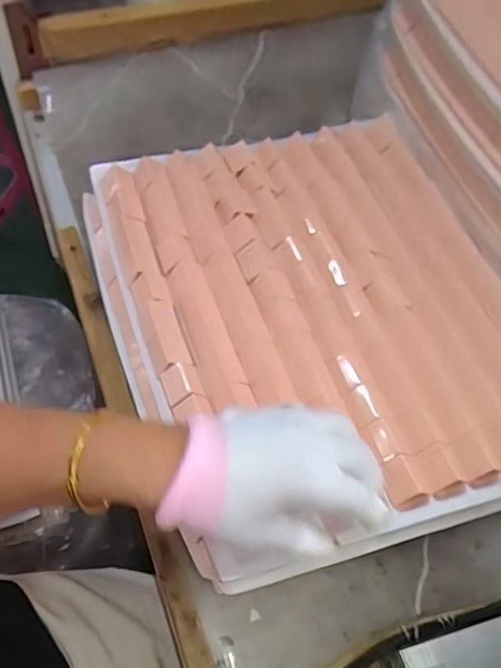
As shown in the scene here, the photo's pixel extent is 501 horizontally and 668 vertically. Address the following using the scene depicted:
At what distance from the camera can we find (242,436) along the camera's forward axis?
0.300 m

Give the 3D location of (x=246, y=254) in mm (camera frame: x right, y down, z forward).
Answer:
(-4, -59, 504)

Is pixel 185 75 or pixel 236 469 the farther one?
pixel 185 75

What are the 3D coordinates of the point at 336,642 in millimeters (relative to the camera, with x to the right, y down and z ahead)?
(64, 224, 384)

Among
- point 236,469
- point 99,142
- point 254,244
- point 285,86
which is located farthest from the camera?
point 285,86

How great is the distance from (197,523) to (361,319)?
244mm

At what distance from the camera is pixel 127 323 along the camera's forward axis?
48.8cm

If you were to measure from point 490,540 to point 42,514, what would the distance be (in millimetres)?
455

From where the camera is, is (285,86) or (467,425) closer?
(467,425)

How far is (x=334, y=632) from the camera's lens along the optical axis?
38.8cm

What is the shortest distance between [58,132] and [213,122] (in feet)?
0.627

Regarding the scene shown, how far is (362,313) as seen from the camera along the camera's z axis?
47.7cm

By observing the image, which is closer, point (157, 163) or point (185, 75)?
point (157, 163)

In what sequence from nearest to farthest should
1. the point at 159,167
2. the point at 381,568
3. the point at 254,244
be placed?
1. the point at 381,568
2. the point at 254,244
3. the point at 159,167

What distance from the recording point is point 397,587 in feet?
1.348

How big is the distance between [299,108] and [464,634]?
0.650 m

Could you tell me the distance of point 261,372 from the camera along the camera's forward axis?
1.435 ft

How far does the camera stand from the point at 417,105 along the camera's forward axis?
0.605 metres

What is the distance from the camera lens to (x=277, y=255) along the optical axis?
0.518 m

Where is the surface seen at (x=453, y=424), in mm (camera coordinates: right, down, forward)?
(145, 68, 421)

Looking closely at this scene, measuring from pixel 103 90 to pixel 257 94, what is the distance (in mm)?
181

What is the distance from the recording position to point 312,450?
11.87 inches

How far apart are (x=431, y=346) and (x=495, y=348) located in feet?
0.184
